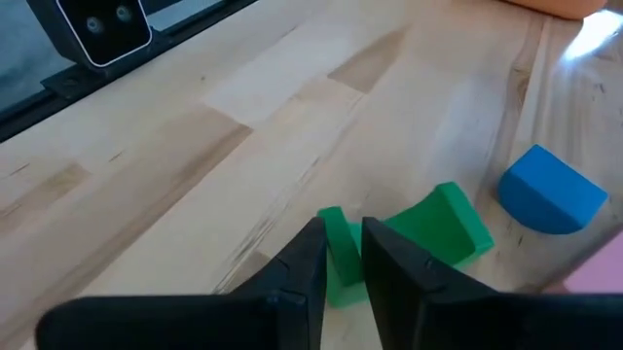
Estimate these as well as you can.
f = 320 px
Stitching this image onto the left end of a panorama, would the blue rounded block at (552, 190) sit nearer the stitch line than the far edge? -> Yes
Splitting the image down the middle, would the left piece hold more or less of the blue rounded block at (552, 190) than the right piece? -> Less
